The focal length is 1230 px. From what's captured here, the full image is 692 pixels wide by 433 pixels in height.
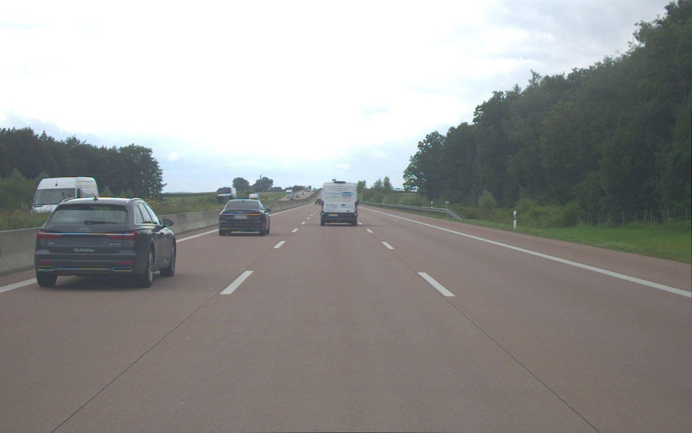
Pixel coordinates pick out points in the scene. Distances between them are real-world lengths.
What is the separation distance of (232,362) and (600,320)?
5.95m

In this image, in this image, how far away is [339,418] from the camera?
8611 mm

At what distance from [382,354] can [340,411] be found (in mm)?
3226

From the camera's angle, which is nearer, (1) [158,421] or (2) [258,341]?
(1) [158,421]

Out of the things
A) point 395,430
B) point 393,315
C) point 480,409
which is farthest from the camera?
point 393,315

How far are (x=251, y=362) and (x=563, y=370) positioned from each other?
2862 mm

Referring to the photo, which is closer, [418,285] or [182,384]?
[182,384]

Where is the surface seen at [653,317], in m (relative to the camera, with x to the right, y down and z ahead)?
(4.09, 1.38, 16.30)

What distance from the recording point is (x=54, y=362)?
11.1m

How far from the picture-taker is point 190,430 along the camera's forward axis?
8066 mm

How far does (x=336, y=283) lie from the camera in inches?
864

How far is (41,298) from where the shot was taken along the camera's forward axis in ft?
59.4

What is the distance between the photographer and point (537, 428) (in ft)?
27.2

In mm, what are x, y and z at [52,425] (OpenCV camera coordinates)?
(-1948, 1416, 8246)

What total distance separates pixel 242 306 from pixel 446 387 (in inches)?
294

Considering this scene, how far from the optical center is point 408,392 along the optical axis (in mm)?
9784

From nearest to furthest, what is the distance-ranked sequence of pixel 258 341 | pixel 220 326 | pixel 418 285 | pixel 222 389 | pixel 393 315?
1. pixel 222 389
2. pixel 258 341
3. pixel 220 326
4. pixel 393 315
5. pixel 418 285

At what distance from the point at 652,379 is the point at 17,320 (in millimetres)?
8036

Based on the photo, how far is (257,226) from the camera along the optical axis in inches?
1821

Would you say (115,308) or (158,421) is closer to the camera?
(158,421)

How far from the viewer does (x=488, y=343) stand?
43.0 ft

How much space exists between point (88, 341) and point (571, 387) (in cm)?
534

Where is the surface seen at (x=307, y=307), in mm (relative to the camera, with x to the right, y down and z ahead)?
(-498, 1315, 17157)
